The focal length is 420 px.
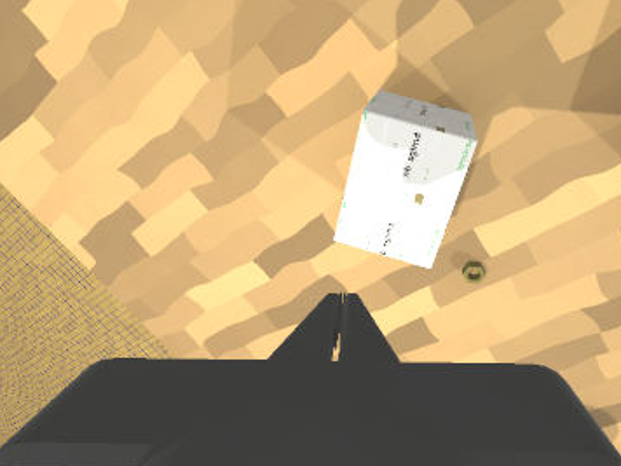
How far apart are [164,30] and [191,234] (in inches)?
6.96

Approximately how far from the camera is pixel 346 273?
37.6cm

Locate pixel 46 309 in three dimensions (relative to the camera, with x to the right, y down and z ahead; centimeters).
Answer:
(-105.5, 29.8, 187.1)

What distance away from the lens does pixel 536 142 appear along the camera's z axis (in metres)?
0.275

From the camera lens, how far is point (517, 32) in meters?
0.245

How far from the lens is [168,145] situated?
36.4 cm

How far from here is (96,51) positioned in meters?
0.340

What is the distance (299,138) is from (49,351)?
2086 millimetres

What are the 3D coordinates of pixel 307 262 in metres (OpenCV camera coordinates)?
(-0.001, 0.025, 0.383)

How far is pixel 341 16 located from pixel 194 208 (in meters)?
0.210

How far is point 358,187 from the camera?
25.8 centimetres

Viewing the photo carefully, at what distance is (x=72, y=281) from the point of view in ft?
5.726

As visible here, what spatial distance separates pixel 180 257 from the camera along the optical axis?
0.422m
